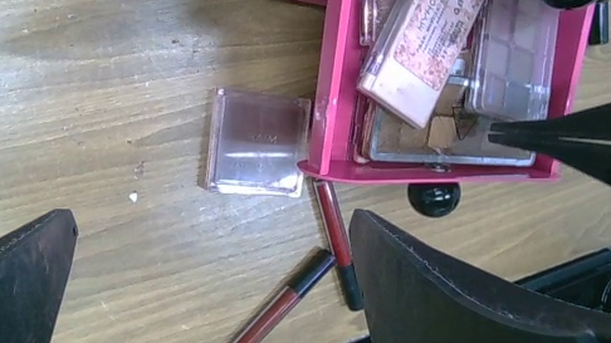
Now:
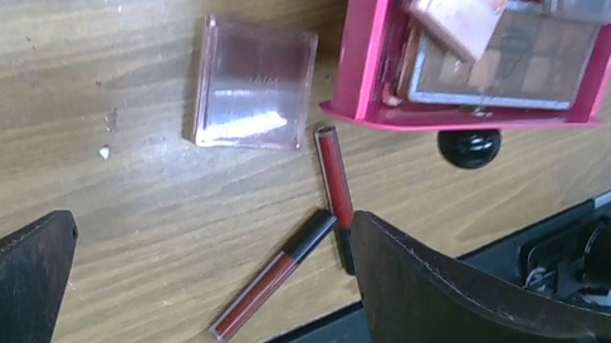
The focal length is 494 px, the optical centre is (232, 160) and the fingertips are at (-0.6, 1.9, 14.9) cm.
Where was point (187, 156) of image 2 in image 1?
[202, 201]
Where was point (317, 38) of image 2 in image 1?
[310, 102]
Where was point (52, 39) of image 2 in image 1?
[94, 108]
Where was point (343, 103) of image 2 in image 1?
[314, 162]
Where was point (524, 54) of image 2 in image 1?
[477, 121]
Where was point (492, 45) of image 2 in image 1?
[442, 114]
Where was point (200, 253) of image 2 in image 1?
[214, 284]
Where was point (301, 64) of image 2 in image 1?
[297, 124]
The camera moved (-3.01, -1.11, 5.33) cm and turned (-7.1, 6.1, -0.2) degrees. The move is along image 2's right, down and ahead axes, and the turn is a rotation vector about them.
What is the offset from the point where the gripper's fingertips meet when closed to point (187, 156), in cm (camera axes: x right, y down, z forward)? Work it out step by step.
Match in image 1: (202, 201)
Lens distortion: small
Corrected for the turn = (202, 201) rotated by (7.1, -6.1, 0.2) degrees = (149, 140)
Disparity in x = 149 - 187 = -38 px
Pixels from centre = 149 - 232 = -83 px
Depth = (focal length × move right - pixels from centre × move ahead) / disparity = (494 × (-3.01) - (-83) × 5.33) / (-38) = (-1486.94 - (-442.39)) / (-38) = -1044.55 / (-38) = 27.5 cm
Right of the camera = (x - centre x) × depth / focal length = (187 - 232) × 27.5 / 494 = -2.5 cm
Down from the camera = (y - centre y) × depth / focal length = (156 - 160) × 27.5 / 494 = -0.2 cm
From the fingertips = (right, down, depth) - fingertips = (-2.5, -0.2, 27.5) - (-0.6, 1.9, 14.9) = (-1.9, -2.1, 12.6) cm
Between the fingers? no
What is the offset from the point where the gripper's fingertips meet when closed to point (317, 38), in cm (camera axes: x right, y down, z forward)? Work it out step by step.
Match in image 1: (310, 102)
Lens distortion: small
Corrected for the turn = (310, 102) rotated by (7.1, -6.1, 0.2) degrees = (258, 40)
Disparity in x = 258 - 317 = -59 px
Pixels from centre = 258 - 232 = 26 px
Depth = (focal length × move right - pixels from centre × move ahead) / disparity = (494 × (-3.01) - 26 × 5.33) / (-59) = (-1486.94 - 138.58) / (-59) = -1625.52 / (-59) = 27.6 cm
Right of the camera = (x - centre x) × depth / focal length = (317 - 232) × 27.6 / 494 = 4.7 cm
Down from the camera = (y - centre y) × depth / focal length = (38 - 160) × 27.6 / 494 = -6.8 cm
From the fingertips = (right, down, depth) - fingertips = (4.7, -6.8, 27.6) - (-0.6, 1.9, 14.9) = (5.3, -8.7, 12.7) cm
Between the fingers? no
